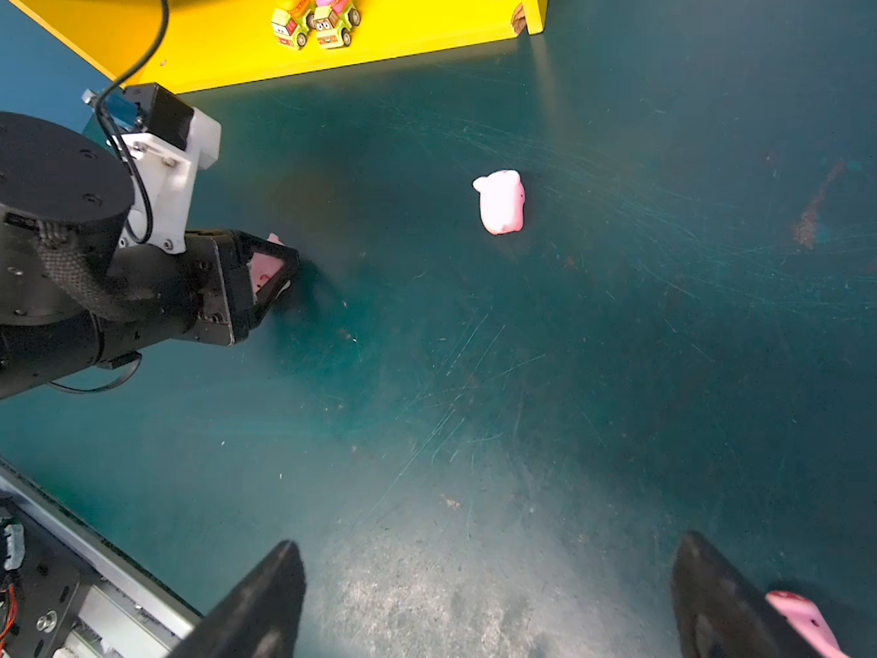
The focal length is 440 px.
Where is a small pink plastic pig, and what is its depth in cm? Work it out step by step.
Position in the image: (501, 189)
Edge pixels: (494, 172), (509, 231)
Size in the image = √((509 - 494)² + (231 - 172)²) = 61 px
Actual size ≈ 3.9 cm
Distance from the camera = focal length · actual size / size in the image = 440 · 3.9 / 61 = 28.1 cm
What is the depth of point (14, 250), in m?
0.173
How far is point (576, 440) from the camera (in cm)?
25.8
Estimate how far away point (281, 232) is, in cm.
38.8
